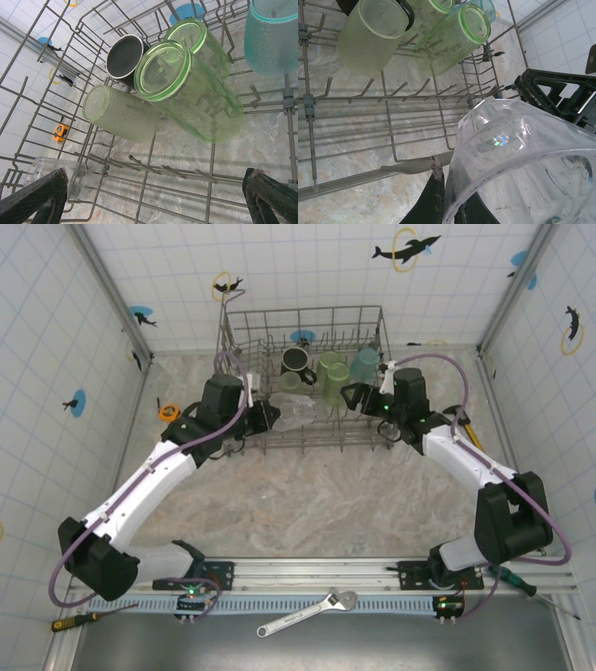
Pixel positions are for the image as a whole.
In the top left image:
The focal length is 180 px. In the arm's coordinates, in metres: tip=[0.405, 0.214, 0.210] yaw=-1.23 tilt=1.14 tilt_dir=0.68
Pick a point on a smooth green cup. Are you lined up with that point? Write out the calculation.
Smooth green cup: at (186, 88)
Where the gripper would land if it went straight down: (246, 209)
Gap right in the image ≈ 0.010 m (measured parallel to the ground, though from here the point appears left of the landing spot)
Gap up in the image ≈ 0.080 m
Image right, in the arm's axes = (cos(yaw), sin(yaw)) = (cos(-1.23), sin(-1.23)) = (0.334, -0.942)
Image up, in the arm's axes = (-sin(yaw), cos(yaw)) = (0.942, 0.334)
Move = gap right * image right + gap up * image up = 0.010 * (0.334, -0.942) + 0.080 * (0.942, 0.334) = (0.079, 0.017) m
New position = tip + move = (0.405, 0.214) + (0.079, 0.017) = (0.484, 0.231) m
Length of the move = sqrt(0.079^2 + 0.017^2) = 0.081 m
Lined up (within 0.02 m)? 0.081 >= 0.02, so no
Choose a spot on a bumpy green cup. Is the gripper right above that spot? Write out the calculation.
Bumpy green cup: at (121, 114)
Where the gripper would land if it went straight down: (246, 209)
Gap right in the image ≈ -0.112 m
Gap up in the image ≈ 0.119 m
Image right, in the arm's axes = (cos(yaw), sin(yaw)) = (cos(-1.23), sin(-1.23)) = (0.334, -0.942)
Image up, in the arm's axes = (-sin(yaw), cos(yaw)) = (0.942, 0.334)
Move = gap right * image right + gap up * image up = -0.112 * (0.334, -0.942) + 0.119 * (0.942, 0.334) = (0.075, 0.145) m
New position = tip + move = (0.405, 0.214) + (0.075, 0.145) = (0.480, 0.359) m
Length of the move = sqrt(0.075^2 + 0.145^2) = 0.163 m
Lined up (within 0.02 m)? 0.163 >= 0.02, so no
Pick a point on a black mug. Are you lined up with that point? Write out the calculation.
Black mug: at (124, 57)
Where the gripper would land if it went straight down: (246, 209)
Gap right in the image ≈ -0.101 m
Gap up in the image ≈ 0.219 m
Image right, in the arm's axes = (cos(yaw), sin(yaw)) = (cos(-1.23), sin(-1.23)) = (0.334, -0.942)
Image up, in the arm's axes = (-sin(yaw), cos(yaw)) = (0.942, 0.334)
Move = gap right * image right + gap up * image up = -0.101 * (0.334, -0.942) + 0.219 * (0.942, 0.334) = (0.173, 0.168) m
New position = tip + move = (0.405, 0.214) + (0.173, 0.168) = (0.578, 0.382) m
Length of the move = sqrt(0.173^2 + 0.168^2) = 0.241 m
Lined up (within 0.02 m)? 0.241 >= 0.02, so no
